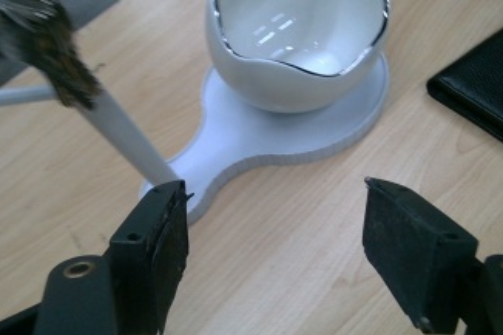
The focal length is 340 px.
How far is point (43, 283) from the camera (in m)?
0.271
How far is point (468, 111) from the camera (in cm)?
25.6
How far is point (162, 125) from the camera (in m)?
0.327
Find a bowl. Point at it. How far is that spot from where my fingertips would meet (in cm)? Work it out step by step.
Where the fingertips would meet: pixel (272, 204), depth ≈ 11.2 cm
Bowl: pixel (295, 50), depth ≈ 31.1 cm
Ahead = object depth - fingertip depth = 31.1 - 11.2 = 19.9 cm
Right of the fingertips ≈ 4.0 cm
Down from the fingertips ≈ -13.2 cm
Straight-line distance = sqrt(ahead^2 + right^2 + down^2) = sqrt(19.9^2 + 4.0^2 + (-13.2)^2) = 24.2 cm
